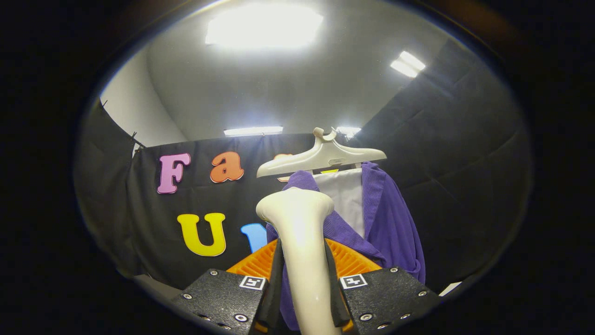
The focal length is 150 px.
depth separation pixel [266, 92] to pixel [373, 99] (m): 0.49
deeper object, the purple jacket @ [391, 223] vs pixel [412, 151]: pixel [412, 151]
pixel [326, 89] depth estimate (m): 2.04
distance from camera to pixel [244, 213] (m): 0.80
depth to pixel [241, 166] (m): 0.94
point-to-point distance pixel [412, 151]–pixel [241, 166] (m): 1.04
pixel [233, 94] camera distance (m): 1.72
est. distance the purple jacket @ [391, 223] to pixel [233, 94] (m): 2.32
